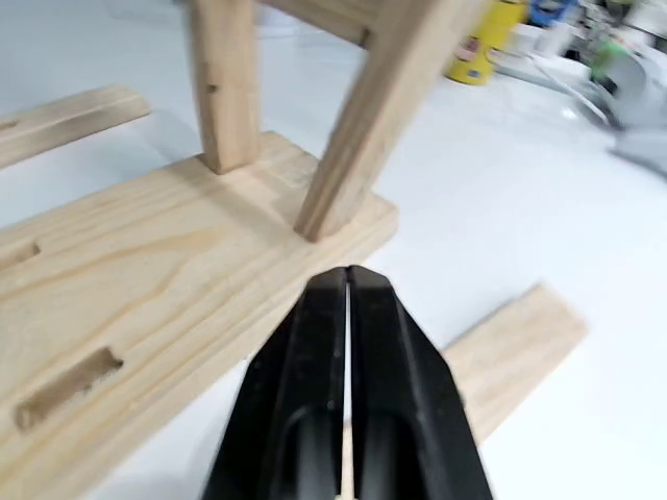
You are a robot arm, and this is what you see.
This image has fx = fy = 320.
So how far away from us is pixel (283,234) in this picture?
186 millimeters
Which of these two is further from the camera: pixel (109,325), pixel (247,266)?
Pixel (247,266)
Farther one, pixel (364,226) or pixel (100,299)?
Pixel (364,226)
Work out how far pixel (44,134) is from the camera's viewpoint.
242 millimeters
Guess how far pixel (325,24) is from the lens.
132 millimeters
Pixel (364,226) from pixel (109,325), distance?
141 millimeters
